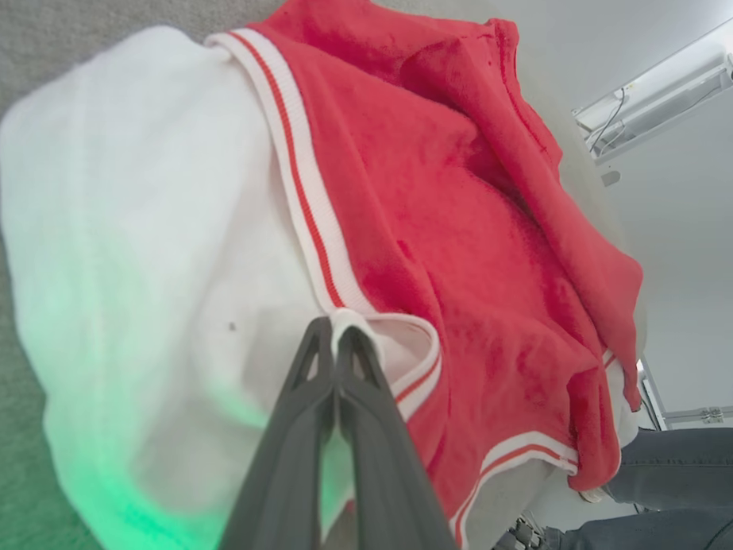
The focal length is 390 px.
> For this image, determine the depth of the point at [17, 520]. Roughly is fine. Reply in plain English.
The range from the camera to the point at [17, 520] is 3 inches.
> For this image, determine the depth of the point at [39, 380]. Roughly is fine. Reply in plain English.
The range from the camera to the point at [39, 380] is 3 inches.
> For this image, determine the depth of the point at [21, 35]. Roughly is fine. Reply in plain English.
The range from the camera to the point at [21, 35] is 4 inches.
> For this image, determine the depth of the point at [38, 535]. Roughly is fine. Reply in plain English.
The range from the camera to the point at [38, 535] is 3 inches.
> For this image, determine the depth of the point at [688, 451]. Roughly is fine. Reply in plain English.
The range from the camera to the point at [688, 451] is 32 inches.
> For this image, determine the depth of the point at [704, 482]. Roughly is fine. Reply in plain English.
The range from the camera to the point at [704, 482] is 30 inches.
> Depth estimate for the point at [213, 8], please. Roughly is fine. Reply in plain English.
Measured from the camera, the point at [213, 8] is 6 inches away.
